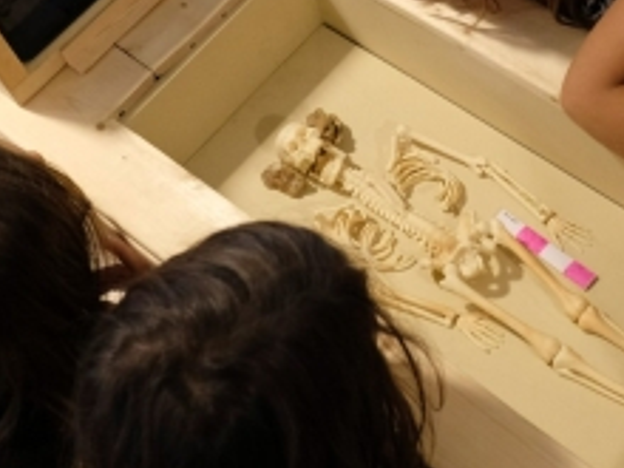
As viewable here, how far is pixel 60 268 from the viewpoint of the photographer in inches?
38.6

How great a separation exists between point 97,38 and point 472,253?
43 centimetres

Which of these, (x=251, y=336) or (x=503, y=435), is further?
(x=503, y=435)

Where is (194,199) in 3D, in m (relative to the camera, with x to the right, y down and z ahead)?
(-0.10, -0.03, 1.12)

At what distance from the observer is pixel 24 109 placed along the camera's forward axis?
4.04ft

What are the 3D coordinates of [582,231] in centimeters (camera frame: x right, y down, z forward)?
(27, 0, 118)

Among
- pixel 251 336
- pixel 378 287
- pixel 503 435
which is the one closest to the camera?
pixel 251 336

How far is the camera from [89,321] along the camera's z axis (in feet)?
3.27

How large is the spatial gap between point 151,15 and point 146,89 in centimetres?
8

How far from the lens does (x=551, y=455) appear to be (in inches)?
37.0

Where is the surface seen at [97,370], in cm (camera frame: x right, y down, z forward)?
(-13, 8, 79)

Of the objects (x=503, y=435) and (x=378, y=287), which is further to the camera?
(x=378, y=287)

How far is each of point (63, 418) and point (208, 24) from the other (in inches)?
17.5

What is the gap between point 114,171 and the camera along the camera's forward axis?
118 cm

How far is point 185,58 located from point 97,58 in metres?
0.08

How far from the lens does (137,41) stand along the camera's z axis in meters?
1.25

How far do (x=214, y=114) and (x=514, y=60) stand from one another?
1.18 feet

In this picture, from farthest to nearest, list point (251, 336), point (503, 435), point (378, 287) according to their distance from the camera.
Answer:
1. point (378, 287)
2. point (503, 435)
3. point (251, 336)

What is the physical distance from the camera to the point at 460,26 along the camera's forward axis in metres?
1.16

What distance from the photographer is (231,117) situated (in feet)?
4.45

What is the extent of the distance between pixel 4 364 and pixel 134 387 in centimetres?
23

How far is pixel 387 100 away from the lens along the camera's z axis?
1.32 meters
